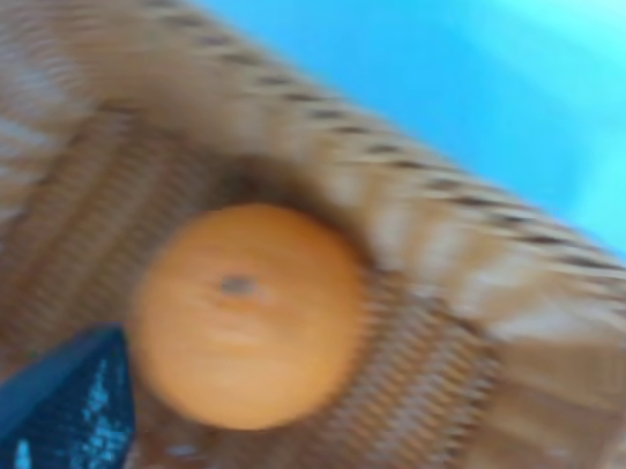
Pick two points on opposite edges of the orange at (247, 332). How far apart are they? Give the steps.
Actual size ≈ 8.5 cm
Edge pixels: (241, 430), (256, 204)
Apparent size = √((256 - 241)² + (430 - 204)²) = 226 px
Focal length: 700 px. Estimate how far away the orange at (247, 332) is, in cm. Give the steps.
Distance = focal length × actual size / apparent size = 700 × 8.5 / 226 = 26.3 cm
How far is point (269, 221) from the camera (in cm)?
26.9
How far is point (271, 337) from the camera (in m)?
0.25
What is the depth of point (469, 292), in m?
0.30
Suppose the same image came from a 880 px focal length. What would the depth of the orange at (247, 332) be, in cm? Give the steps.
Distance = focal length × actual size / apparent size = 880 × 8.5 / 226 = 33.1 cm
